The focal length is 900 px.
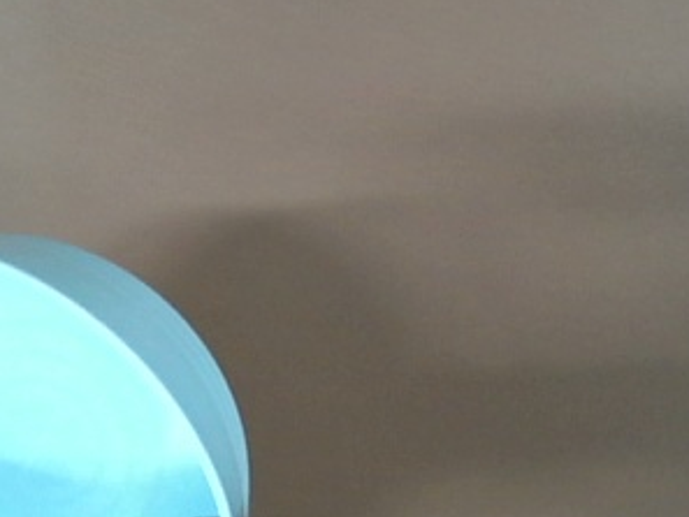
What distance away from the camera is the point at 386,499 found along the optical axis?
296mm

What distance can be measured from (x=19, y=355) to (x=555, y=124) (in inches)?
6.46

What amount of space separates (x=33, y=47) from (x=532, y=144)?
0.151 meters

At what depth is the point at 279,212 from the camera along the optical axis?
0.273 metres

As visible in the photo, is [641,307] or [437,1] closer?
[437,1]

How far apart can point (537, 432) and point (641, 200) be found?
8.0 centimetres

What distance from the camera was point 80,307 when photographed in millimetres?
146

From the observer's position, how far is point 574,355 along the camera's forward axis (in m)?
0.285

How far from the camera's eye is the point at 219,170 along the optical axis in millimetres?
270

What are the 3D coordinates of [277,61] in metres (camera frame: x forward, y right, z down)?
(0.262, -0.020, -0.058)

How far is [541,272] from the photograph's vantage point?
279mm

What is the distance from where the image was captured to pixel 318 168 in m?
0.270

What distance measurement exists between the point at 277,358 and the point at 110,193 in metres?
0.073

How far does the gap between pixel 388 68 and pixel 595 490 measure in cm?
15.2

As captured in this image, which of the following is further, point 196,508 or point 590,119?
point 590,119

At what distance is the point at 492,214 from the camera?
27.4cm

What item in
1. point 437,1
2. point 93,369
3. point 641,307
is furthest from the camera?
point 641,307

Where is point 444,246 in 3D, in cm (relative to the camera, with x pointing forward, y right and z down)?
(27.6, 3.0, -0.4)

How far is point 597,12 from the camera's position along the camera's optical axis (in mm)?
261

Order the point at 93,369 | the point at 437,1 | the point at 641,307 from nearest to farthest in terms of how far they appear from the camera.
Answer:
the point at 93,369, the point at 437,1, the point at 641,307

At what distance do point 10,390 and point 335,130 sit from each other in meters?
0.121

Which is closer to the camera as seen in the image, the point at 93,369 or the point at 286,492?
the point at 93,369

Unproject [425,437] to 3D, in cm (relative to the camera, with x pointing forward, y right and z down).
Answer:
(29.1, 2.6, 5.7)
